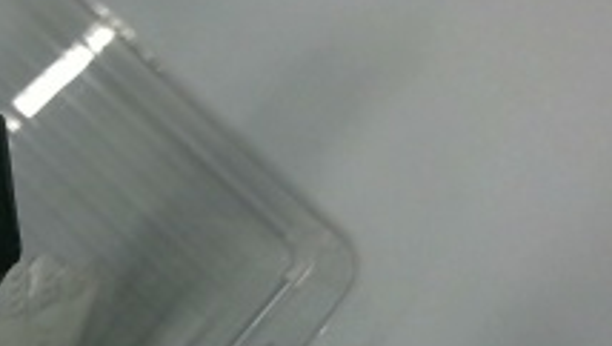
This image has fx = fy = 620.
Question: Determine the distance from the surface at [350, 213] to the surface at [75, 284]. (in centimetres) No need to be exact.
Answer: 10 centimeters.

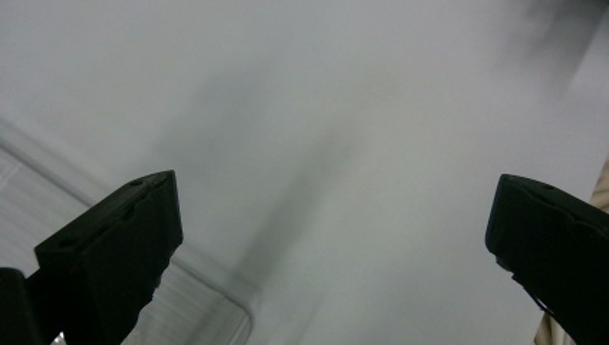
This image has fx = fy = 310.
Question: Determine the distance from the surface at [246, 305] to the surface at [519, 53]. (in centimetres) No need to be exact.
Answer: 32 centimeters.

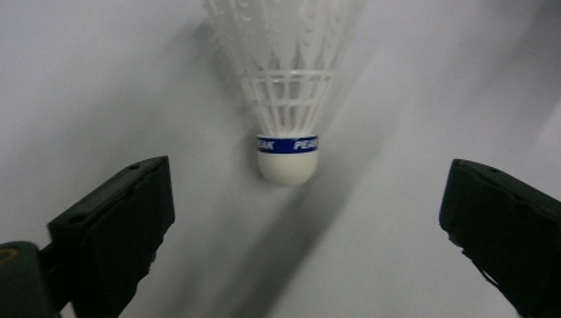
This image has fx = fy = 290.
Question: Determine the distance from the surface at [176, 85] to the surface at [310, 212]. (in centimetres) No need to be exact.
Answer: 9 centimeters.

